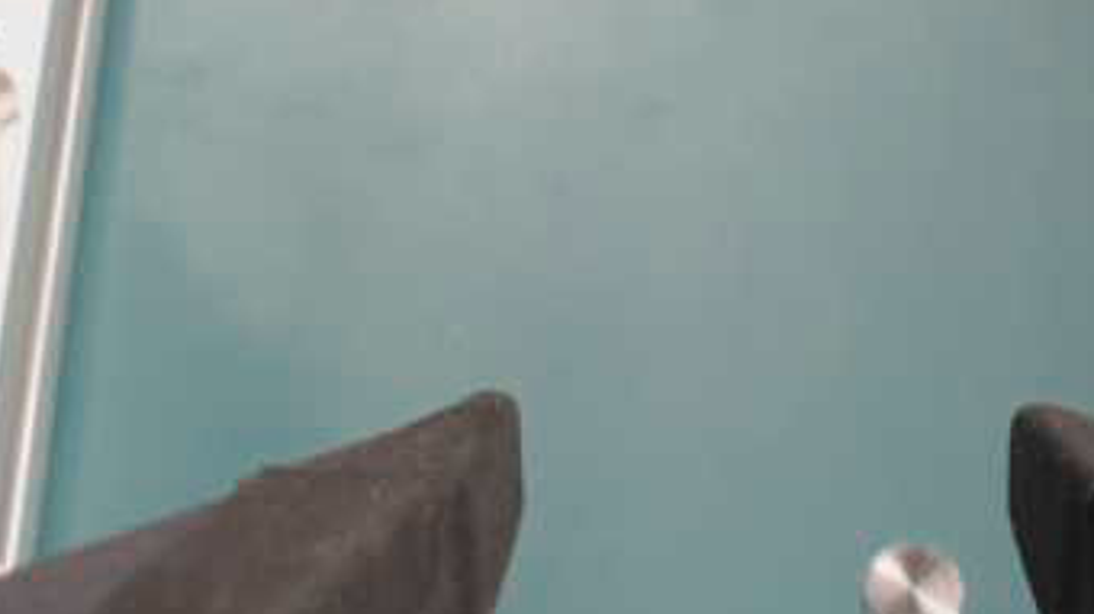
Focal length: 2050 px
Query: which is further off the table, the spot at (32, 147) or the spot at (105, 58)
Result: spot at (32, 147)
